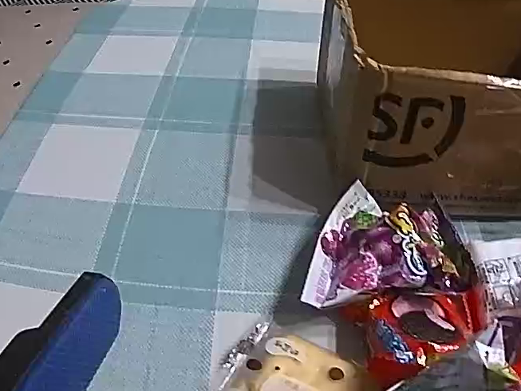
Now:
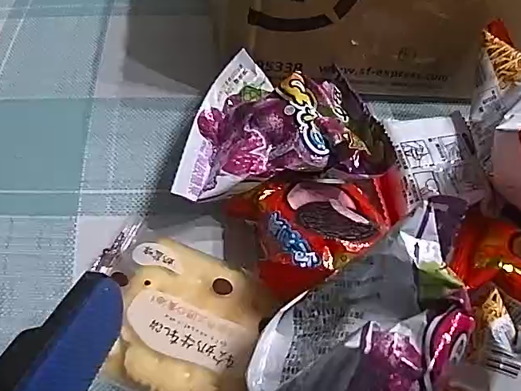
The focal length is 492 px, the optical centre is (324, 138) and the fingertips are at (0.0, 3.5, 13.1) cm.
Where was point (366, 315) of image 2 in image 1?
out of view
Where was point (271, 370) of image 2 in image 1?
out of view
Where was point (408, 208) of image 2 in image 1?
[487, 317]
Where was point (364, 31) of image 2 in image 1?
[458, 166]
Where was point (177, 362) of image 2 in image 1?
out of view
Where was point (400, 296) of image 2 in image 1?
[472, 387]
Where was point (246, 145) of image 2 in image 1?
[362, 265]
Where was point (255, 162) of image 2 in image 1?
[368, 279]
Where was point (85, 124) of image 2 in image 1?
[220, 233]
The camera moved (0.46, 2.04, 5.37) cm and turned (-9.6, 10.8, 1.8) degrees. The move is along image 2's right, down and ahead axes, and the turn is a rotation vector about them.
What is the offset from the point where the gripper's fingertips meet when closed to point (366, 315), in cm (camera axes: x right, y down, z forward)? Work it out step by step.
Same point in image 1: out of view, so can't triangulate
Depth by eye ≈ 13.9 cm
Right of the camera ≈ 1.3 cm
Down from the camera ≈ 5.3 cm
Offset = (right, down, depth) − fingertips = (1.3, 5.3, 13.9) − (0.0, 3.5, 13.1) = (1.3, 1.8, 0.8) cm
Between the fingers? no
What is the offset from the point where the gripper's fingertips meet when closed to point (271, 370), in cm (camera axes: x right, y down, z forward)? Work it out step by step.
Same point in image 1: out of view, so can't triangulate
Depth by eye ≈ 13.4 cm
Right of the camera ≈ -1.6 cm
Down from the camera ≈ 6.9 cm
Offset = (right, down, depth) − fingertips = (-1.6, 6.9, 13.4) − (0.0, 3.5, 13.1) = (-1.6, 3.4, 0.3) cm
Between the fingers? no
